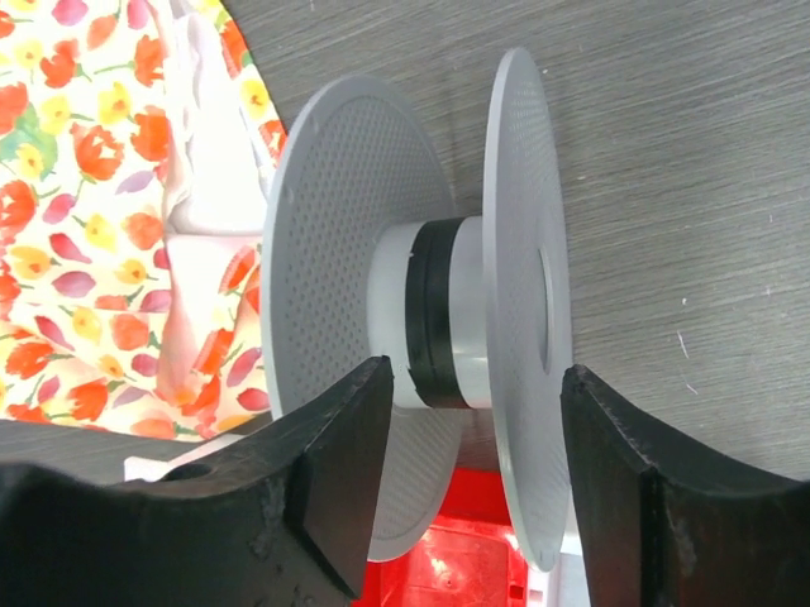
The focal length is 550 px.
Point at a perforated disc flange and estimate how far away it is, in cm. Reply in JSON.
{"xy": [527, 310], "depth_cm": 17.2}
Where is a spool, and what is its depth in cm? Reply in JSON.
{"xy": [423, 285], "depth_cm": 18.9}
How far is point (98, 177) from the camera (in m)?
0.366
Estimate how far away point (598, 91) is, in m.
0.307
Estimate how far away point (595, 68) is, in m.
0.306
